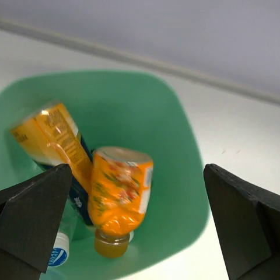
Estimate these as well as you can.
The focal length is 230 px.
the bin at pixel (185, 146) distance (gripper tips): 14.5 cm.
